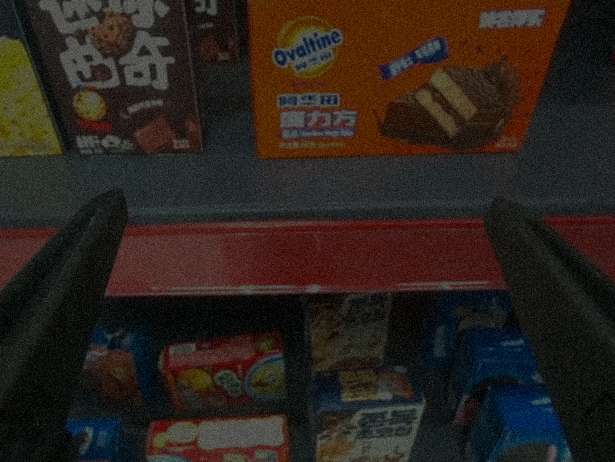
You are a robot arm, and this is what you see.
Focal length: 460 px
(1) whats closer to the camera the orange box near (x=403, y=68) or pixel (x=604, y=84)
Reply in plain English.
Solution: The closer one is the orange box near (x=403, y=68).
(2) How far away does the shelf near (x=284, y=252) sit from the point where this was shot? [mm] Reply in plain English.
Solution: Looks like 264 mm.
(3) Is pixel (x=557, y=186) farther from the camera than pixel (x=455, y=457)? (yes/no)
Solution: no
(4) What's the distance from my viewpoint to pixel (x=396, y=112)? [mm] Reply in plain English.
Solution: 300 mm or so.
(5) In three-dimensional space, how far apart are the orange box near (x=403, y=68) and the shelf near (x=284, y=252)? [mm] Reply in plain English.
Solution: I'd say 130 mm.
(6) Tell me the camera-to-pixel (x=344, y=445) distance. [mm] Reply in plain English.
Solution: Estimated at 503 mm.
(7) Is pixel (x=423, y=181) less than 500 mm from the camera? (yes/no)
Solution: yes
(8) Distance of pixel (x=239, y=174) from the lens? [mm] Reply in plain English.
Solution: Roughly 299 mm from the viewpoint.
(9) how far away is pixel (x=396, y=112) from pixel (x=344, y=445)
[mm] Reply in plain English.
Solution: I get 368 mm.
